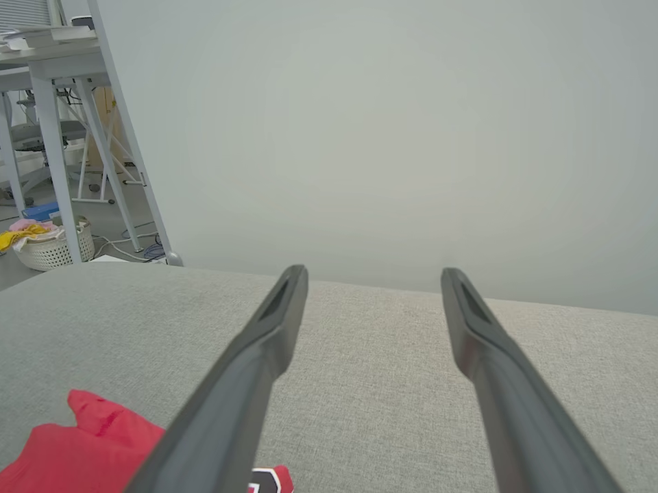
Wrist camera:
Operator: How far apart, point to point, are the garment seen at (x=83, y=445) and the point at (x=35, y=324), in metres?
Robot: About 0.298 m.
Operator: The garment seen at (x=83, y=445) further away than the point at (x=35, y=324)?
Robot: Nope.
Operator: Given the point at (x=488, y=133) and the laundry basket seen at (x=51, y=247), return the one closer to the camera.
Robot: The point at (x=488, y=133).
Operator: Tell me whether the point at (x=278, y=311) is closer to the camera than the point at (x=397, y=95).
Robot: Yep.
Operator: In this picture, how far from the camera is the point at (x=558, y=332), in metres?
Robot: About 0.361 m.
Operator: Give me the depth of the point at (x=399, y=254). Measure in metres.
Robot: About 0.687 m.
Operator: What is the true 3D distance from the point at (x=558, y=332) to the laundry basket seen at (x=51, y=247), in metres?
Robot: About 1.716 m.
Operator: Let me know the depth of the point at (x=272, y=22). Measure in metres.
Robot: About 0.572 m.
